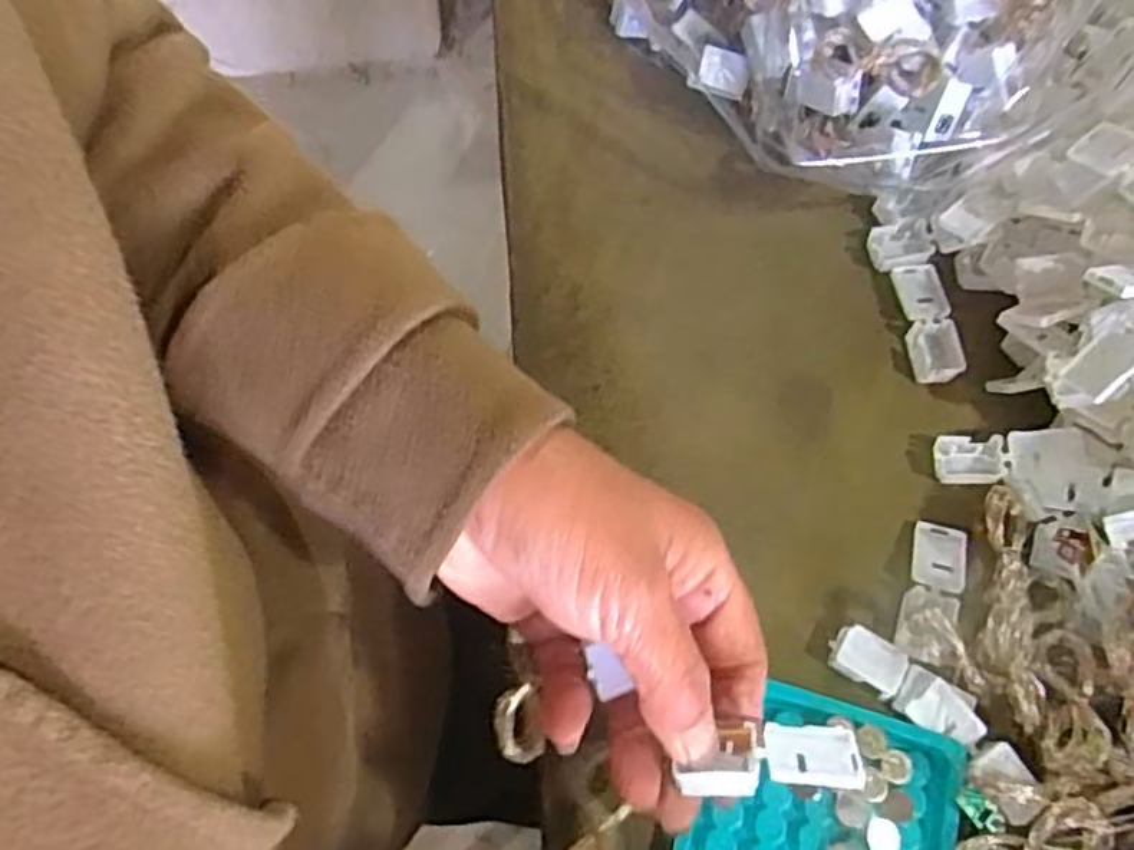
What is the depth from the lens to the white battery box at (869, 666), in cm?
32.6
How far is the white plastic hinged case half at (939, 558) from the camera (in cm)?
34.5
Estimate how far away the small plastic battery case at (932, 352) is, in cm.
38.0
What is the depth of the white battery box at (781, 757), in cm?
25.9
